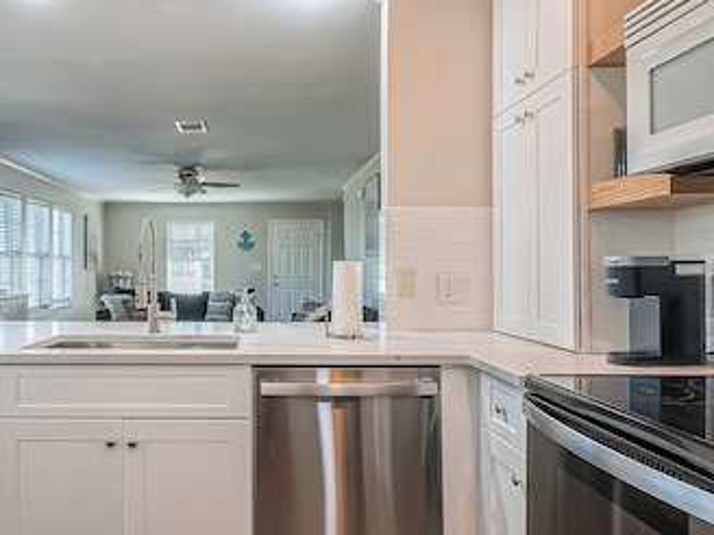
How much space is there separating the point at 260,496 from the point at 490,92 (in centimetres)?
183

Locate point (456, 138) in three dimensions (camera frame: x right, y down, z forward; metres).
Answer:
(0.38, -0.53, 2.68)

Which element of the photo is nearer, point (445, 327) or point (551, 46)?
point (551, 46)

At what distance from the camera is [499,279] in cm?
259

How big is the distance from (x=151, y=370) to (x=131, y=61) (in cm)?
231

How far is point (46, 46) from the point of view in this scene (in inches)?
122

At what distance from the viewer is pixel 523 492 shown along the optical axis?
172 cm

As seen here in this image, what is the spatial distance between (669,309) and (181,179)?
18.2 feet

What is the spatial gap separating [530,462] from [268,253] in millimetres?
9383

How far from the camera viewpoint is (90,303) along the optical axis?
9544 millimetres

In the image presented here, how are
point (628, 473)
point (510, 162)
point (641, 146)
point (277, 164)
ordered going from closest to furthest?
point (628, 473) < point (641, 146) < point (510, 162) < point (277, 164)

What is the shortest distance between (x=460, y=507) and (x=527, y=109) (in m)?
1.37

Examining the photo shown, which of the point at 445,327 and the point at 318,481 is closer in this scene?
the point at 318,481

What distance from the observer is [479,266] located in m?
2.68

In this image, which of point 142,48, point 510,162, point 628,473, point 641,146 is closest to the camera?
point 628,473

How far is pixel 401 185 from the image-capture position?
264 cm

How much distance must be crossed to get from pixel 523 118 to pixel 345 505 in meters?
1.48

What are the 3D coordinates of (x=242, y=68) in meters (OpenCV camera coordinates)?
(-0.71, -1.21, 3.69)

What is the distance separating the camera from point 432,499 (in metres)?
2.00

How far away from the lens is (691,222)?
2038 millimetres

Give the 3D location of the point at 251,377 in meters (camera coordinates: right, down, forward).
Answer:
(-0.34, 0.35, 1.92)

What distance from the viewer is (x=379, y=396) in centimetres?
196

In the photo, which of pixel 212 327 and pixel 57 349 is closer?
pixel 57 349
